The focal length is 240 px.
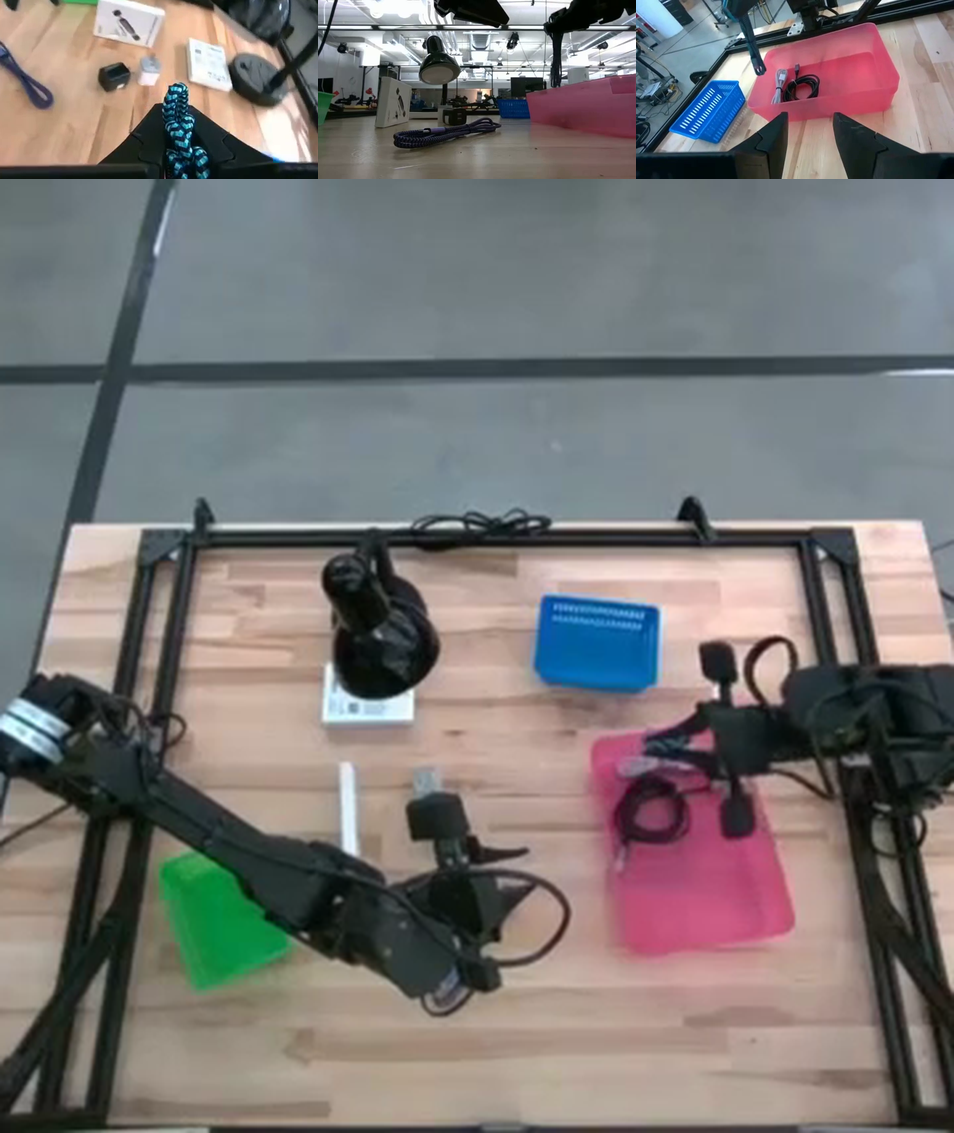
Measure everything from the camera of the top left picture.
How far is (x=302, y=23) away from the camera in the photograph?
3.14 metres

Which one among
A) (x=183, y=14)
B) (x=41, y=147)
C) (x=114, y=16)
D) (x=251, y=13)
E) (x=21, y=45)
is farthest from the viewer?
(x=183, y=14)

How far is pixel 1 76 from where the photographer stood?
0.33 meters

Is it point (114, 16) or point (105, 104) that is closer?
point (105, 104)

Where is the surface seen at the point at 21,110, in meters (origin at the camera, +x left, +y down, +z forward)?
(0.179, 0.027, 0.309)

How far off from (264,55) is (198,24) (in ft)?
0.59

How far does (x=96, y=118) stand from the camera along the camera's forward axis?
33.7 cm

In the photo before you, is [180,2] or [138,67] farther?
[180,2]

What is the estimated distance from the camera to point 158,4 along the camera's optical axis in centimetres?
60.3

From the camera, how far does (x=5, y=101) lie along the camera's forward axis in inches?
12.17

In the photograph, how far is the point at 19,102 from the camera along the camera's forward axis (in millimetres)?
315

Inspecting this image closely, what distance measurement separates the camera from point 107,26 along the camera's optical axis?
43.1cm

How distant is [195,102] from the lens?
419 millimetres

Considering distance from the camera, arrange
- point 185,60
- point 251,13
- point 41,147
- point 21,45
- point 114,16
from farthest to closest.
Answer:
point 185,60
point 114,16
point 21,45
point 251,13
point 41,147

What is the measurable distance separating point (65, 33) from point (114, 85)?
153mm

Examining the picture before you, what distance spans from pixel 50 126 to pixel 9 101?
0.07 meters

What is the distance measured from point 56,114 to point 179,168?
286 millimetres

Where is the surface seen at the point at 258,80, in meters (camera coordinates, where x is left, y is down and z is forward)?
(-0.195, -0.018, 0.472)

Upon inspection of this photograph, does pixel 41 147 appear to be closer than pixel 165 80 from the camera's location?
Yes

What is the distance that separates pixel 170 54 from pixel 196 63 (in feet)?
0.19

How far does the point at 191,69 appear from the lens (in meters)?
0.45

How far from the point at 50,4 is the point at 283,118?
510 mm

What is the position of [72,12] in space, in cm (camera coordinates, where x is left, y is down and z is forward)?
(17.5, -15.7, 47.4)
